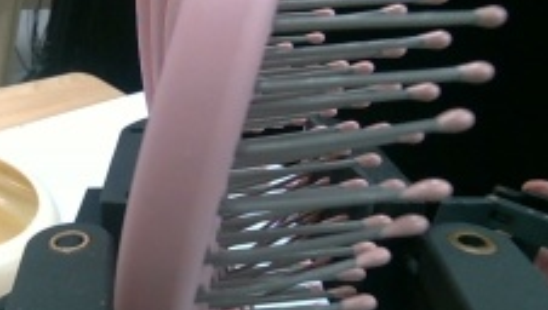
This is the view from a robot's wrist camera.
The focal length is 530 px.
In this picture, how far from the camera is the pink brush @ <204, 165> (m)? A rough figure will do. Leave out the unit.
0.06

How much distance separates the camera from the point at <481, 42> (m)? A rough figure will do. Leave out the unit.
1.10

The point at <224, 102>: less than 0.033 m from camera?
No.

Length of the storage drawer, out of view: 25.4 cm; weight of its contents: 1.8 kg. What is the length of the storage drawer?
25.4 cm

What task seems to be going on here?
The gripper seems to be picking up or holding a pink hairbrush.

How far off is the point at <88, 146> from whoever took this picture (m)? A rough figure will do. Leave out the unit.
0.47

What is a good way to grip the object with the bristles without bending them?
Hold its solid pink frame or handle.

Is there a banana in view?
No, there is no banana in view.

